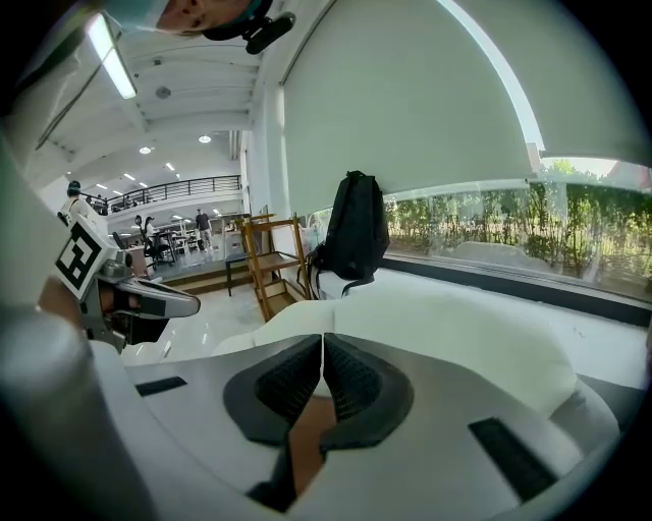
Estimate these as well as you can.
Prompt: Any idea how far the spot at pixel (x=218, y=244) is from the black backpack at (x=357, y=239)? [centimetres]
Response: approx 255 cm

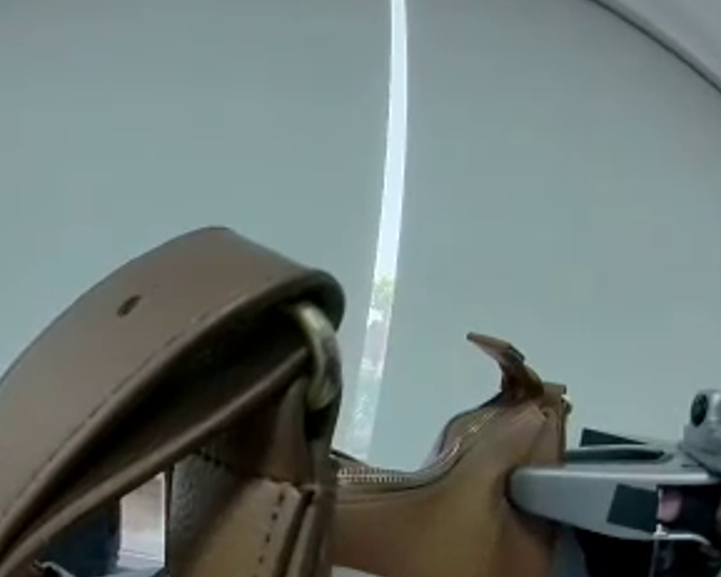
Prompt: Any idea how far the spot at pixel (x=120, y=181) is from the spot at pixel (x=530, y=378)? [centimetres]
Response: approx 90 cm

